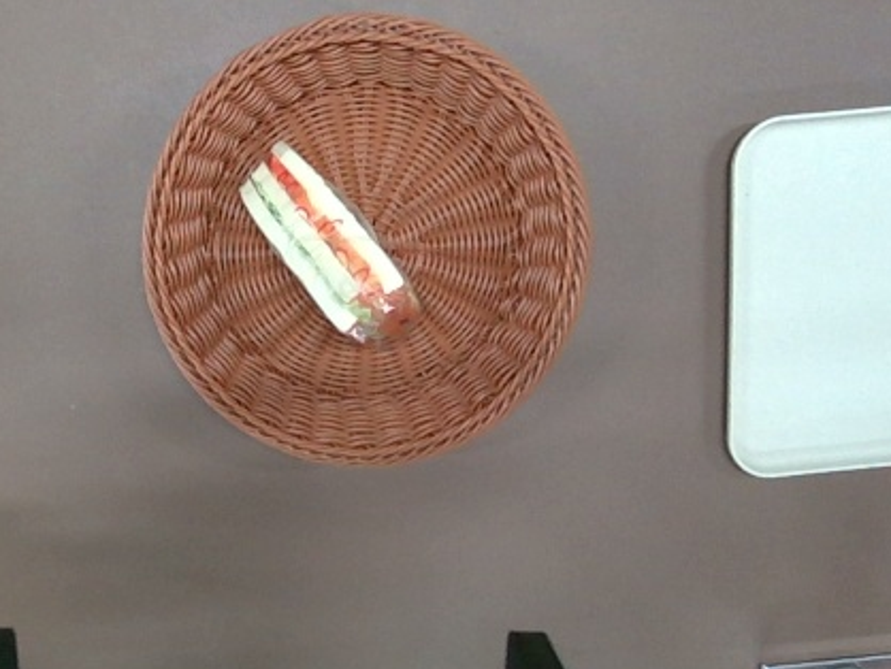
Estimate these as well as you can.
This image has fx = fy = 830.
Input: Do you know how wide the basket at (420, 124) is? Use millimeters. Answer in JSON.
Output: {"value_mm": 291}
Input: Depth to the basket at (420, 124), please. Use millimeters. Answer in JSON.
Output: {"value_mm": 563}
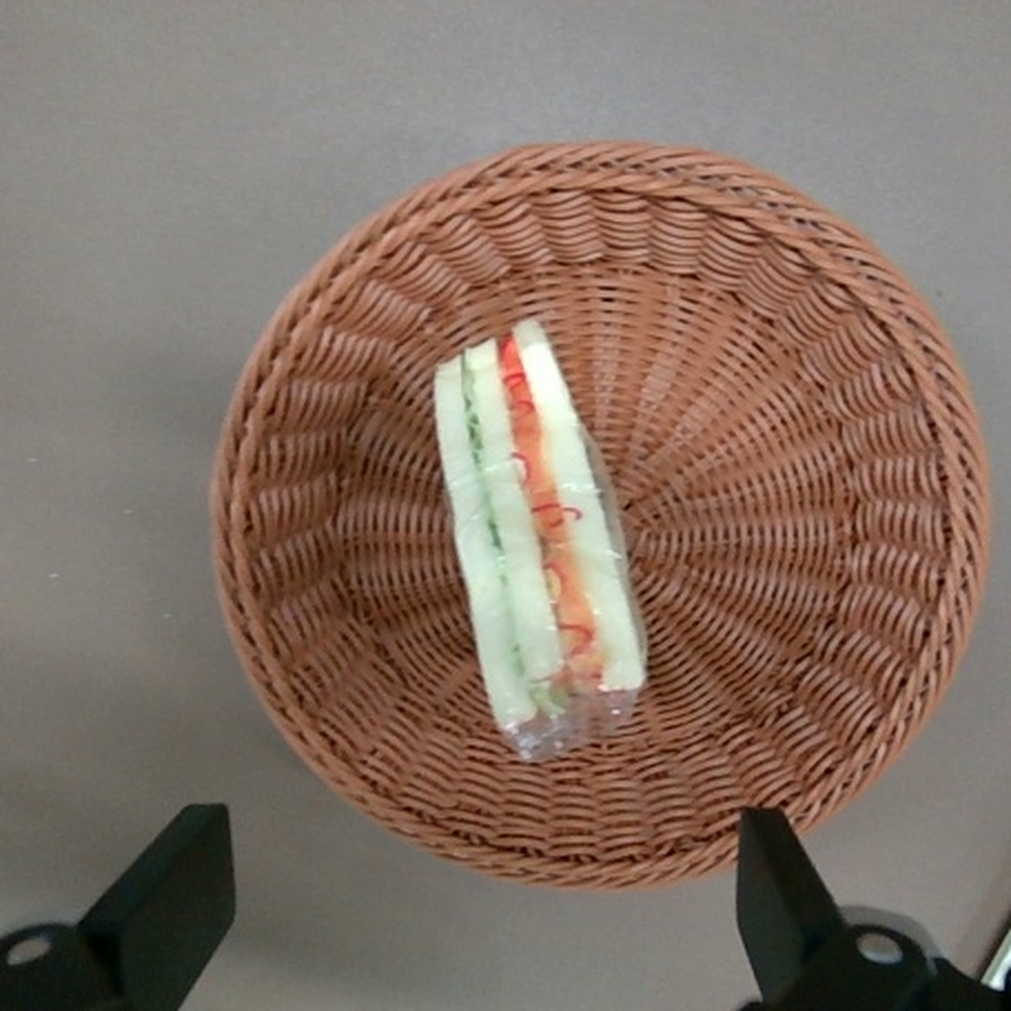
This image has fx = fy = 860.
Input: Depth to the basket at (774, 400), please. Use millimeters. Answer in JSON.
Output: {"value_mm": 348}
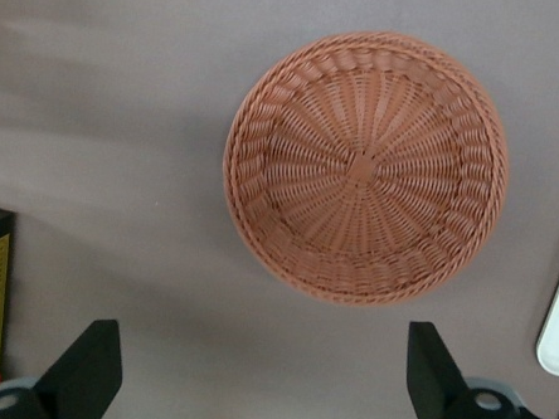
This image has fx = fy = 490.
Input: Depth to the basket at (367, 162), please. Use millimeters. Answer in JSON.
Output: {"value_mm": 544}
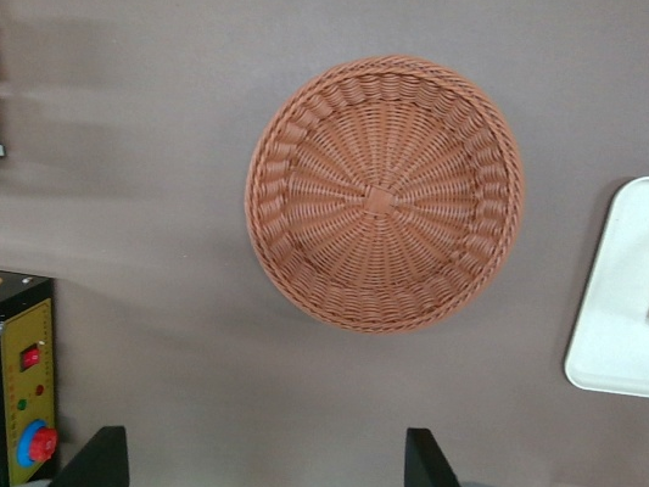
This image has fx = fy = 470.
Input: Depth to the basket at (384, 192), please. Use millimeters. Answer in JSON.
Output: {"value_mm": 536}
